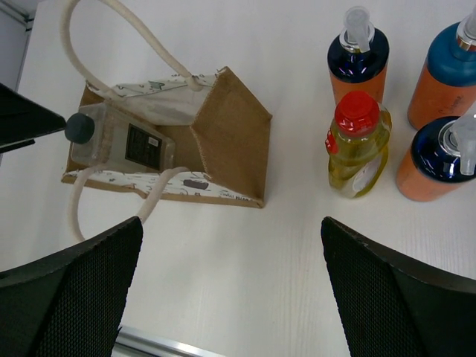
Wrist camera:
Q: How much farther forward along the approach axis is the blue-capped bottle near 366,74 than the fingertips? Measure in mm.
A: Around 166mm
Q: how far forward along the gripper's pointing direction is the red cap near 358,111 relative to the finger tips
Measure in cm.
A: Around 7.8cm
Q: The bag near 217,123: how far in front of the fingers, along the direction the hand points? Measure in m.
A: Around 0.179m
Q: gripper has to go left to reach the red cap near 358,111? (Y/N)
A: N
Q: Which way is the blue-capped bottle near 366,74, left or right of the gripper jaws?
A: Right
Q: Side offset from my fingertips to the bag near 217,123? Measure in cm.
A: 1.8cm to the left
